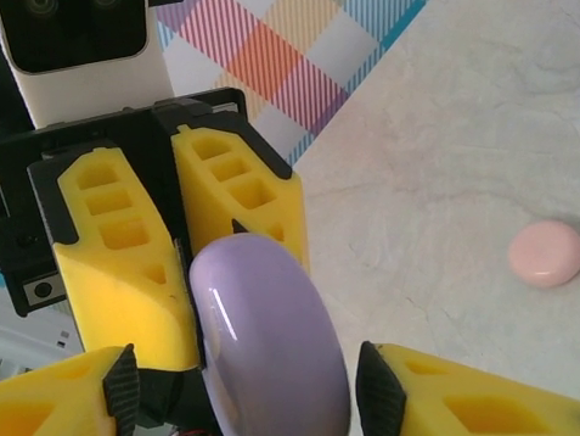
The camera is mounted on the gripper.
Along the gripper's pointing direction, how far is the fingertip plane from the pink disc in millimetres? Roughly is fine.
213mm
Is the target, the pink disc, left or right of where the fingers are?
right
